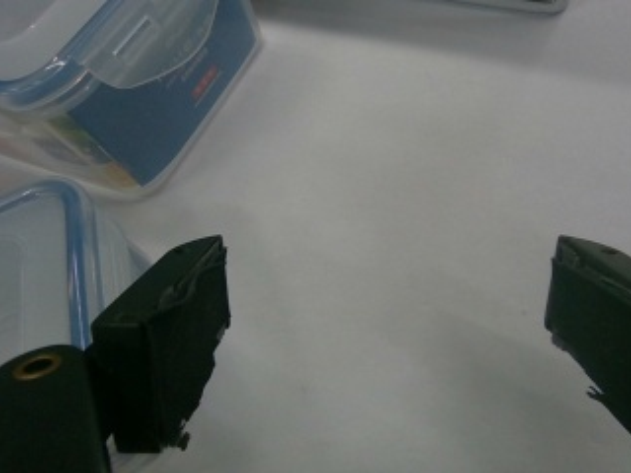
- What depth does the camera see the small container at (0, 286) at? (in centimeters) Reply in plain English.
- Roughly 12cm.
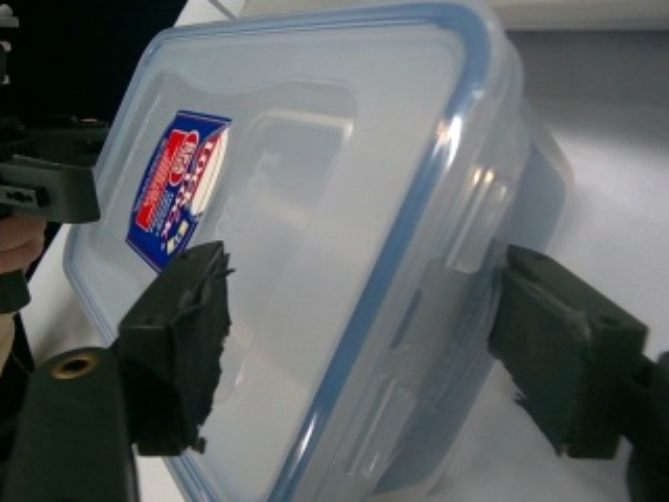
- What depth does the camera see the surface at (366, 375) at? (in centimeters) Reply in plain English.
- Roughly 9cm.
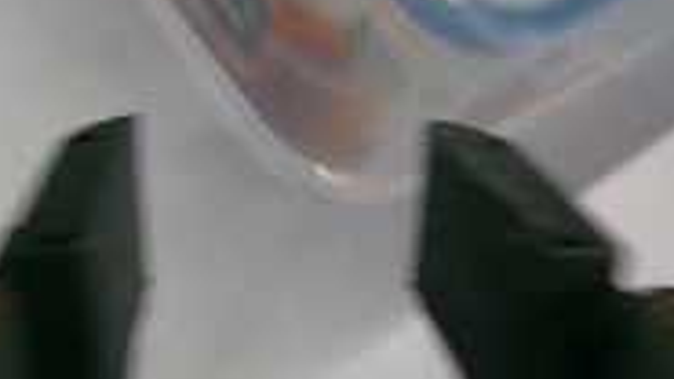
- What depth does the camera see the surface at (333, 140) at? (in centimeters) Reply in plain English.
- Roughly 16cm.
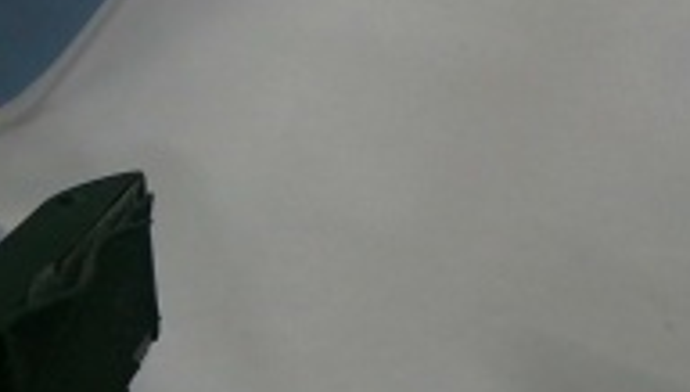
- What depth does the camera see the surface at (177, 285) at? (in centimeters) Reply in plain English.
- Roughly 17cm.
